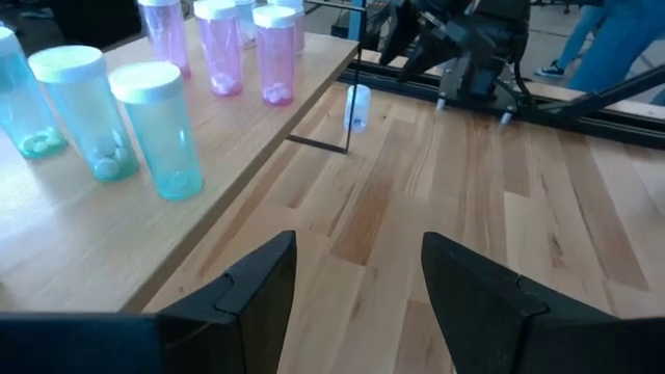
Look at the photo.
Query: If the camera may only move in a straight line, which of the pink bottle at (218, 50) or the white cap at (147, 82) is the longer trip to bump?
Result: The pink bottle
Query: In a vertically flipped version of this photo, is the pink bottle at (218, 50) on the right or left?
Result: Left
